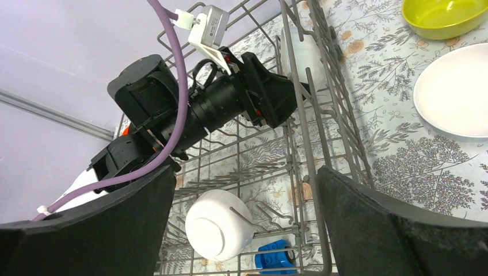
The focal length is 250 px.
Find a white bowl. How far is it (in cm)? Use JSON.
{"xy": [219, 233], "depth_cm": 35.0}
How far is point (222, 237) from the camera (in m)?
0.350
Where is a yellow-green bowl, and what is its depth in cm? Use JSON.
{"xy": [441, 19], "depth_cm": 37.9}
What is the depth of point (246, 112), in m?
0.322
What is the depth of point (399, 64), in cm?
40.0
